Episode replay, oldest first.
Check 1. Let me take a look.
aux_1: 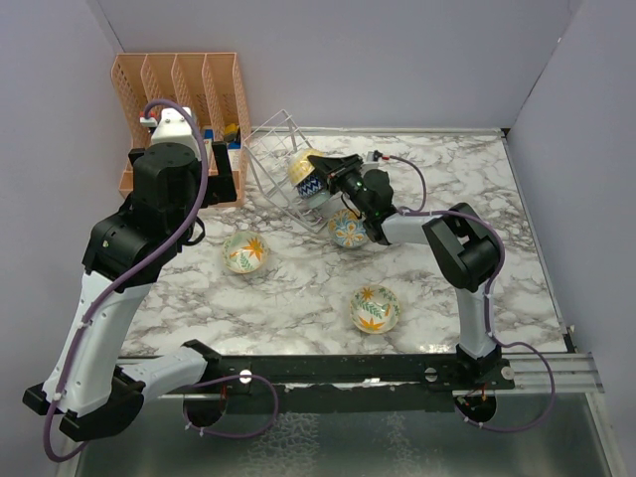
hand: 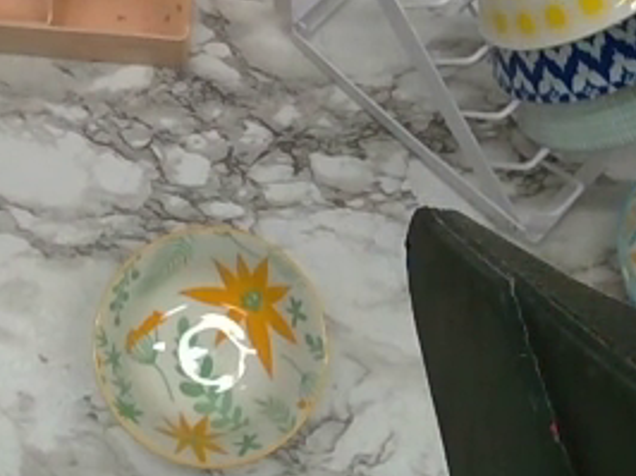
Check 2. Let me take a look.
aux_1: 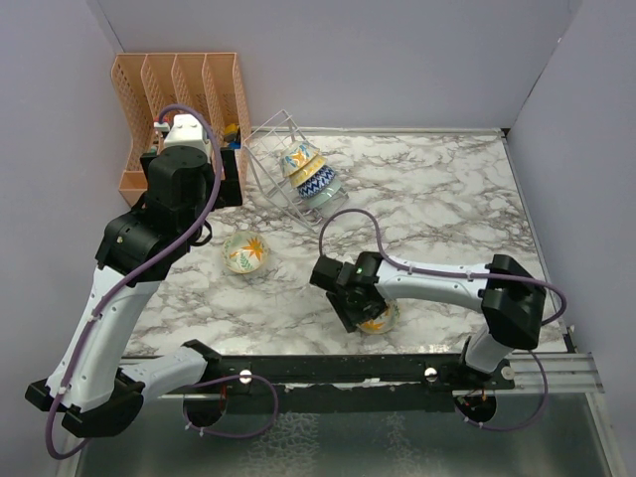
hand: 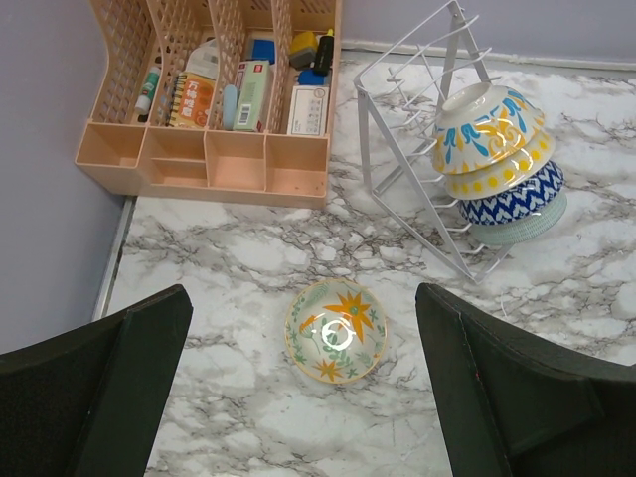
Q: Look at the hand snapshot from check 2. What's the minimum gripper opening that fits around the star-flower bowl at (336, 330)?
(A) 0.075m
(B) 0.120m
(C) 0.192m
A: (B) 0.120m
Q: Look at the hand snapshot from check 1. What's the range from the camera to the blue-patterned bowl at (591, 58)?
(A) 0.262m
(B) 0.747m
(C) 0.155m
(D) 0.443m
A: (D) 0.443m
